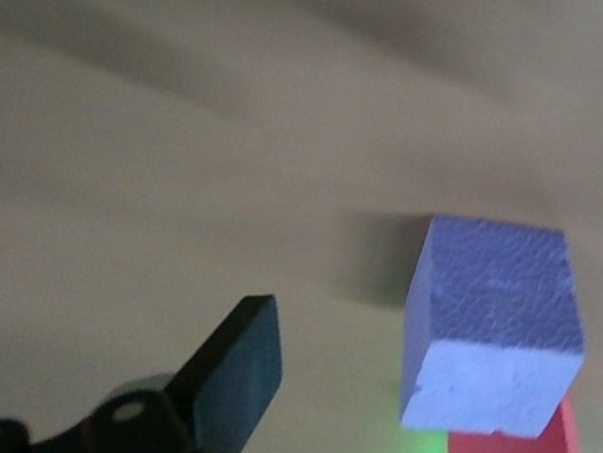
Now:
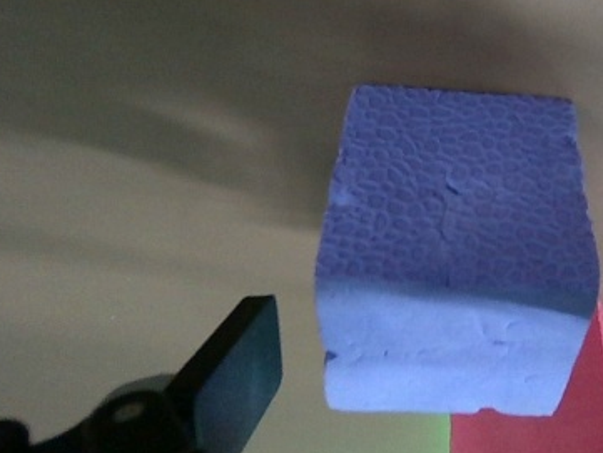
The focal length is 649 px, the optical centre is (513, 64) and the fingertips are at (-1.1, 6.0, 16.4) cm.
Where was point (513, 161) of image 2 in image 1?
[533, 272]
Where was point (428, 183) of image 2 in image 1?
[484, 283]
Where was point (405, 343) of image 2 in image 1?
[464, 383]
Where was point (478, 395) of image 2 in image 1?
[496, 420]
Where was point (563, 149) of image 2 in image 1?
[562, 266]
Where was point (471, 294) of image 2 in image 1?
[512, 354]
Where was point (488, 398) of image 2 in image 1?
[502, 423]
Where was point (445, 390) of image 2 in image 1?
[477, 415]
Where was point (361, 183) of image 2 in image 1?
[445, 281]
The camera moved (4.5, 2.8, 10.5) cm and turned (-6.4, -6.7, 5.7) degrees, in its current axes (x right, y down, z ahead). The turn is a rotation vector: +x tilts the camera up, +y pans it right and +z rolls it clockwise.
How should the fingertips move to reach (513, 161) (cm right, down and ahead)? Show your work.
Same point in image 1: (533, 272)
Lens distortion: small
Without the rotation = (533, 272) rotated by (6.4, 6.7, -5.7) degrees = (625, 190)
Parallax in x = 625 - 513 = 112 px
Pixels from centre = 625 - 513 = 112 px
Depth = (focal length * move right - pixels from centre * move ahead) / parallax = (649 * 4.5 - 112 * 10.5) / 112 = (2920.5 - 1176) / 112 = 1744.5 / 112 = 15.6 cm
Right of the camera = (x - centre x) * depth / focal length = (513 - 513) * 15.6 / 649 = 0.0 cm
Down from the camera = (y - centre y) * depth / focal length = (161 - 64) * 15.6 / 649 = 2.3 cm
From the fingertips = (right, down, depth) - fingertips = (0.0, 2.3, 15.6) - (-1.1, 6.0, 16.4) = (1.1, -3.7, -0.8) cm
Between the fingers? no
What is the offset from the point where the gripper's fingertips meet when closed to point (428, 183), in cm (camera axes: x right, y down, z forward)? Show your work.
Same point in image 1: (484, 283)
Lens distortion: small
Without the rotation = (484, 283) rotated by (6.4, 6.7, -5.7) degrees = (577, 204)
Parallax in x = 577 - 428 = 149 px
Pixels from centre = 577 - 513 = 64 px
Depth = (focal length * move right - pixels from centre * move ahead) / parallax = (649 * 4.5 - 64 * 10.5) / 149 = (2920.5 - 672) / 149 = 2248.5 / 149 = 15.1 cm
Right of the camera = (x - centre x) * depth / focal length = (428 - 513) * 15.1 / 649 = -2.0 cm
Down from the camera = (y - centre y) * depth / focal length = (183 - 64) * 15.1 / 649 = 2.8 cm
From the fingertips = (right, down, depth) - fingertips = (-2.0, 2.8, 15.1) - (-1.1, 6.0, 16.4) = (-0.9, -3.2, -1.3) cm
Between the fingers? no
